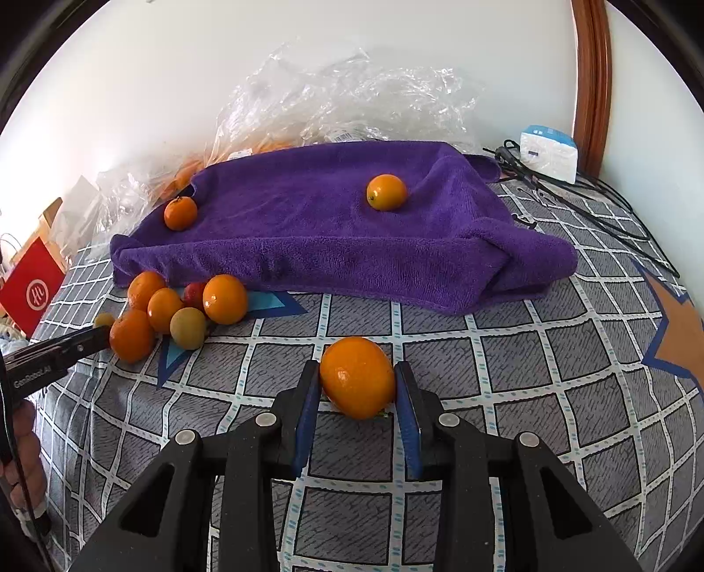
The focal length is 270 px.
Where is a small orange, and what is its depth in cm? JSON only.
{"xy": [357, 377], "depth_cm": 9.9}
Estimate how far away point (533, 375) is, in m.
0.114
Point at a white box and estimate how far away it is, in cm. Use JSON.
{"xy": [549, 154], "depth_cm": 26.0}
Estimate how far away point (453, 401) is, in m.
0.115
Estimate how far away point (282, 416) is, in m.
0.077
